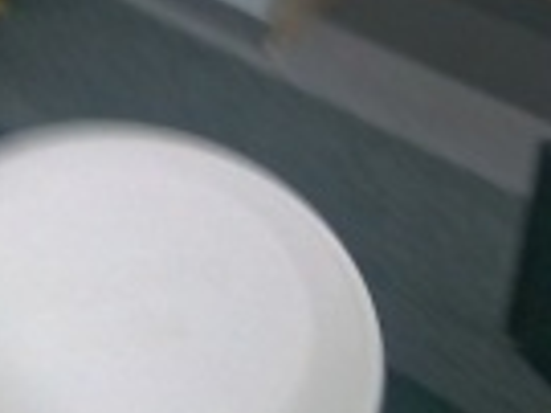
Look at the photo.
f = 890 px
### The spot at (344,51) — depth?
Approx. 1.52m

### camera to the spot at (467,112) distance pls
Approx. 1.45m

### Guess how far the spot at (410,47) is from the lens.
Approx. 1.50m

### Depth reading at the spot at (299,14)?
Approx. 1.52m

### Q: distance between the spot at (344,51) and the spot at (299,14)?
Approx. 0.10m

